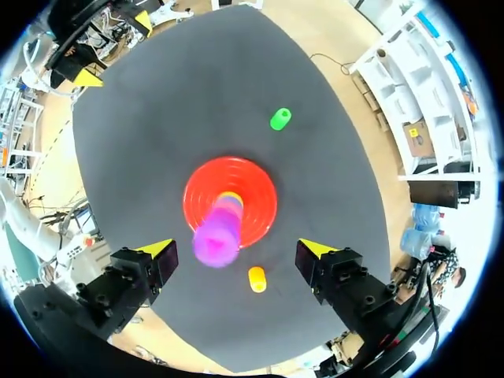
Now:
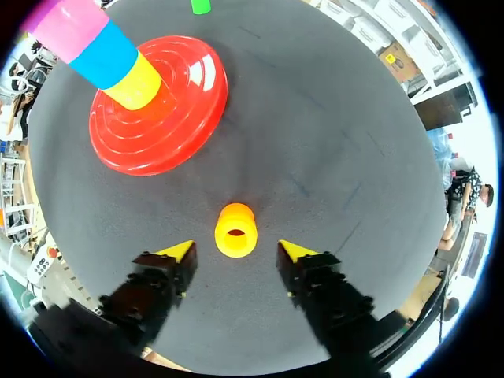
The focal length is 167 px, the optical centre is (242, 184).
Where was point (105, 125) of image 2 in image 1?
[203, 216]
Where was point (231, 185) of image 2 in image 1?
[262, 262]
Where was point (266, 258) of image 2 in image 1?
[265, 291]
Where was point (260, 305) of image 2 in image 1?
[254, 310]
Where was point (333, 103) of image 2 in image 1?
[325, 233]
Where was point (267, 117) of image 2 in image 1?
[289, 237]
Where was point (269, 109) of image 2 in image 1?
[291, 233]
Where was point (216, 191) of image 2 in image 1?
[255, 262]
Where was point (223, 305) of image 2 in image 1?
[237, 306]
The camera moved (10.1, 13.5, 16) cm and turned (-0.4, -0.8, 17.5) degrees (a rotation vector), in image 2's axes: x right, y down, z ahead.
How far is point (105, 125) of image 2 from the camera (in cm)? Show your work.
Same point in image 1: (203, 216)
Lens distortion: too large to triangulate
Estimated depth: about 12.5 cm
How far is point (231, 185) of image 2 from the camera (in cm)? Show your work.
Same point in image 1: (262, 262)
Lens distortion: too large to triangulate
Estimated depth: about 15.2 cm
